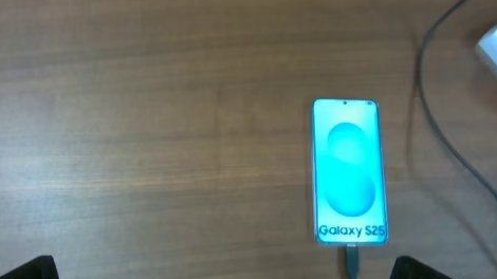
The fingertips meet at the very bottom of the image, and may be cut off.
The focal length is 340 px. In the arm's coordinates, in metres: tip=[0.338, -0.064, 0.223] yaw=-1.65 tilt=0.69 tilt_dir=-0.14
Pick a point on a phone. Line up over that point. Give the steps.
Phone: pixel (348, 180)
Spot straight below the gripper: (212, 245)
Gap right in the picture: about 0.132 m
Gap up in the picture: about 0.064 m
Picture right, in the arm's axes = (cos(yaw), sin(yaw)) = (cos(-1.65), sin(-1.65)) = (-0.079, -0.997)
Picture up, in the arm's axes = (-sin(yaw), cos(yaw)) = (0.997, -0.079)
Move = gap right * picture right + gap up * picture up = 0.132 * (-0.079, -0.997) + 0.064 * (0.997, -0.079) = (0.053, -0.137) m
Target = tip + move = (0.338, -0.064) + (0.053, -0.137) = (0.391, -0.201) m
Length of the move = sqrt(0.053^2 + (-0.137)^2) = 0.147 m
Lined up before moving (within 0.02 m)? 0.147 >= 0.02, so no
